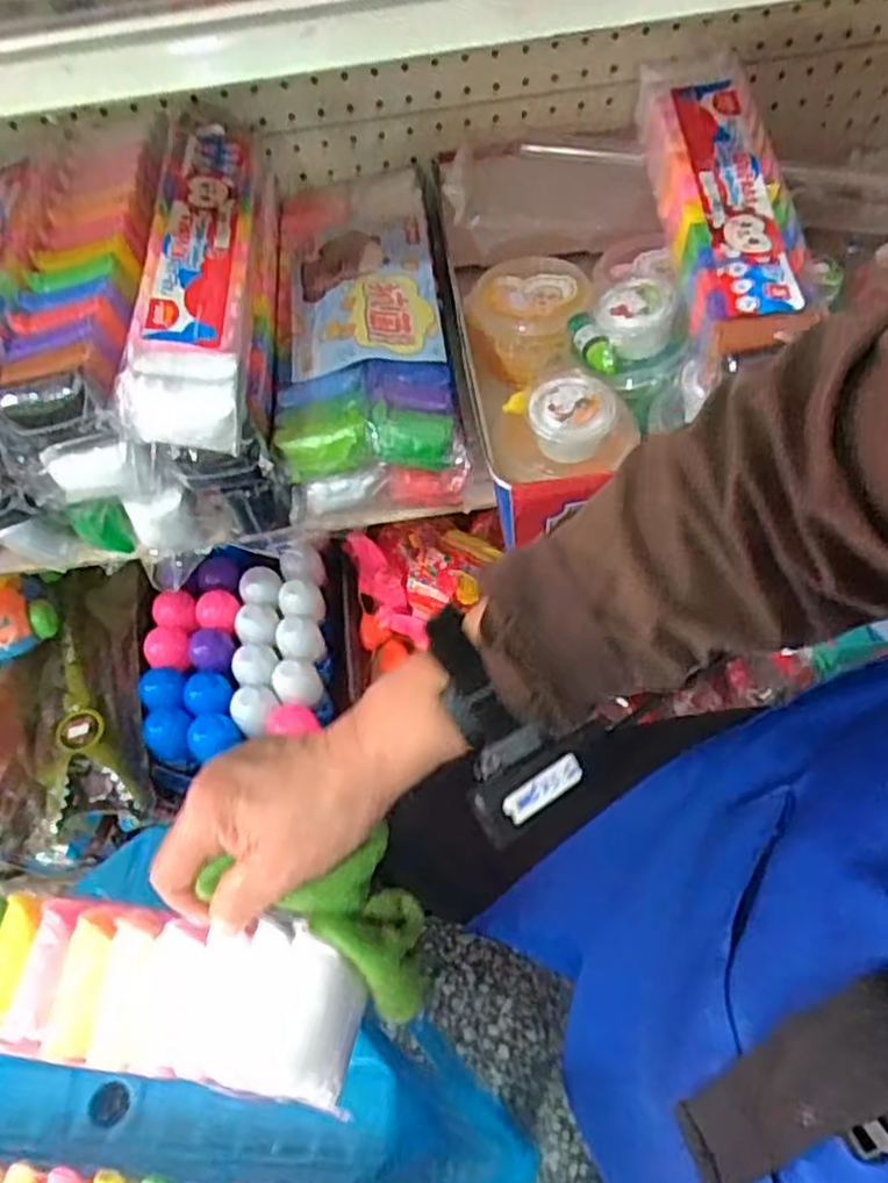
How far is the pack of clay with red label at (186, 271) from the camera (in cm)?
57.4
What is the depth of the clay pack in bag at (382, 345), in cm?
68.0
